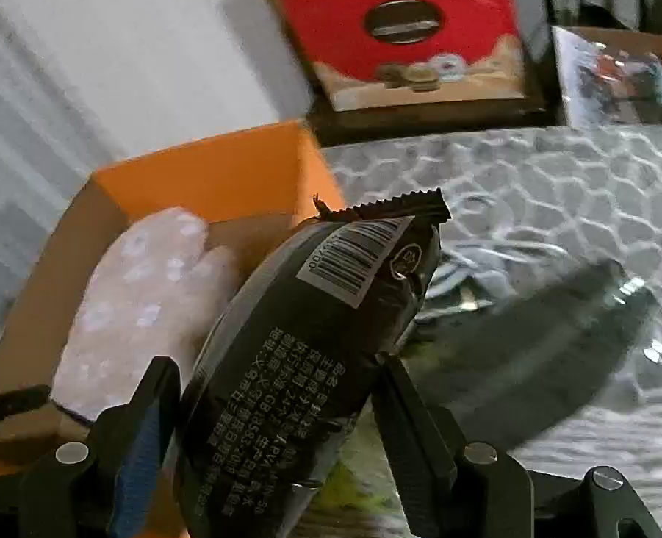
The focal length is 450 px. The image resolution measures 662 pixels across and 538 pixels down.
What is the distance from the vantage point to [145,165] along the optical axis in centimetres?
37.7

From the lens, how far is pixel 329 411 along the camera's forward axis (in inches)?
3.81

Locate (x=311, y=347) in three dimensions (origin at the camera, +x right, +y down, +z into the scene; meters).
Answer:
(-0.004, 0.017, 0.098)

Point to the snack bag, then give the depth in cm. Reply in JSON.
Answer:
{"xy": [312, 372], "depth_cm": 9.7}

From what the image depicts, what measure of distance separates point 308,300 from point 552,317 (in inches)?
7.83

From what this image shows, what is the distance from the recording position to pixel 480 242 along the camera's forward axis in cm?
31.7

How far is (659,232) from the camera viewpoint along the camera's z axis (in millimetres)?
268

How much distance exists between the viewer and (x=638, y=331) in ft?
0.79

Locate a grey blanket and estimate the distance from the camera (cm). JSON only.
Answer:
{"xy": [646, 203], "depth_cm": 28.4}

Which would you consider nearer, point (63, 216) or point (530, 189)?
point (530, 189)

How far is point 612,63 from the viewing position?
56.9 cm

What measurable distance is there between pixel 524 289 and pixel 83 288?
1.240 feet

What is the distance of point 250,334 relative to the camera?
0.335 ft

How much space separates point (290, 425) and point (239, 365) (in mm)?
18

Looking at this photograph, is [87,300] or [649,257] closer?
[649,257]

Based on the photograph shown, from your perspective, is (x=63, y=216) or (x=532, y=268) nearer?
(x=532, y=268)

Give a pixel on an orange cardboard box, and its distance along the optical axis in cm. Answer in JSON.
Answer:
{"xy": [206, 181], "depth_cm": 37.9}

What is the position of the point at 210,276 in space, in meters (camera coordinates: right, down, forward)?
(-0.090, 0.006, 0.330)

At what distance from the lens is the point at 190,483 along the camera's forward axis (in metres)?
0.10

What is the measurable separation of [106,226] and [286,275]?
1.238 feet
